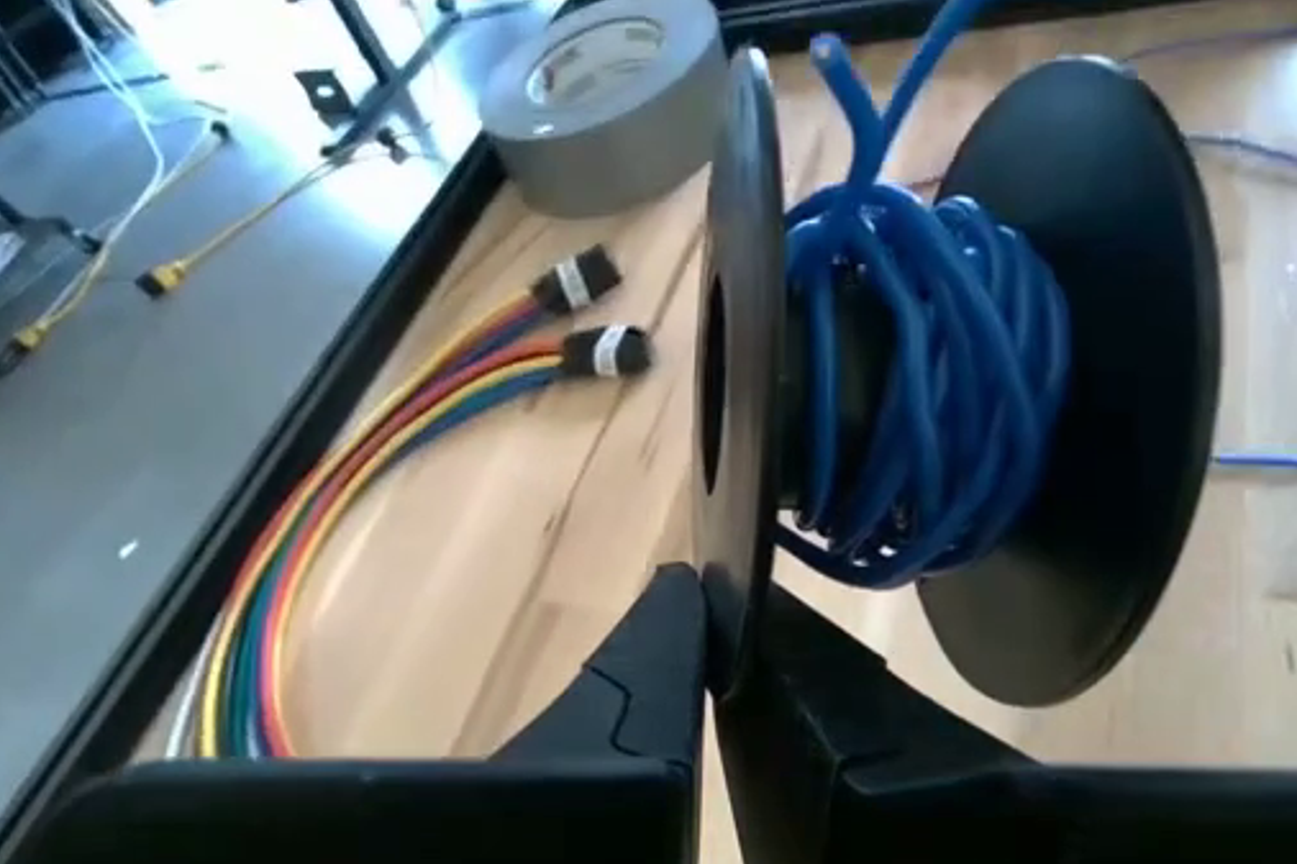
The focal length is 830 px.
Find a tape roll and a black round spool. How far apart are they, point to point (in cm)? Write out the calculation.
Tape roll: at (601, 101), depth ≈ 41.5 cm
Black round spool: at (1075, 165), depth ≈ 9.8 cm
Gap in the image plane ≈ 16.0 cm
Depth gap = 41.5 - 9.8 = 31.7 cm
Distance = √(gap in the image plane² + depth gap²) = √(16.0² + 31.7²) = 35.5 cm
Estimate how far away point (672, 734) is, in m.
0.06
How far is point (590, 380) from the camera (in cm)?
36.9
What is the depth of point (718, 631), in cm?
8.7
